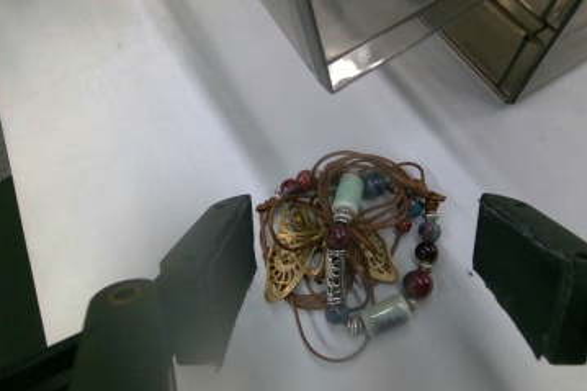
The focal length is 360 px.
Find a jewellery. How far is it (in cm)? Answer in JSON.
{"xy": [349, 200], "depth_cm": 12.2}
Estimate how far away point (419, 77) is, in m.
0.156
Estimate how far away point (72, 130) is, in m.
0.165
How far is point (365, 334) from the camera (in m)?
0.122
